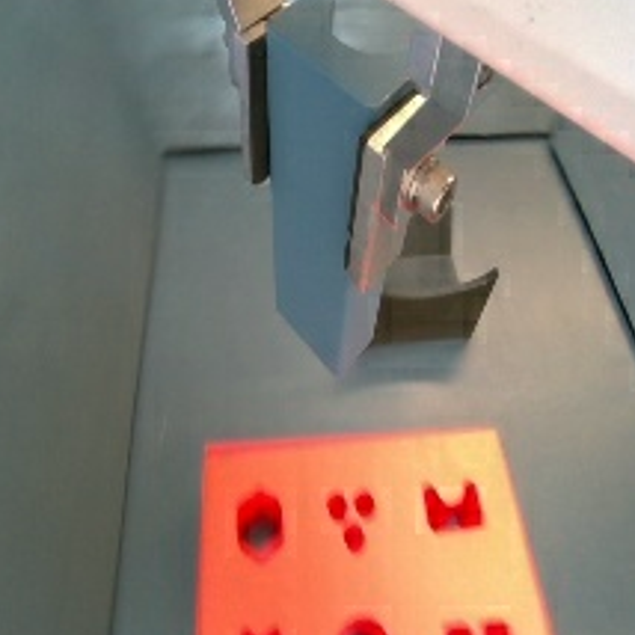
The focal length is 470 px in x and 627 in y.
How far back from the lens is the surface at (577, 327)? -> The camera is separated from the surface at (577, 327) by 49.1 centimeters.
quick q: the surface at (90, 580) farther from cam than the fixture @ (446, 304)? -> No.
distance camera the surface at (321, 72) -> Seen from the camera, the surface at (321, 72) lies at a depth of 11.7 centimeters.
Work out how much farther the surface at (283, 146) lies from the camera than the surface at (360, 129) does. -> The difference in camera distance, the surface at (283, 146) minus the surface at (360, 129), is 2.9 centimeters.
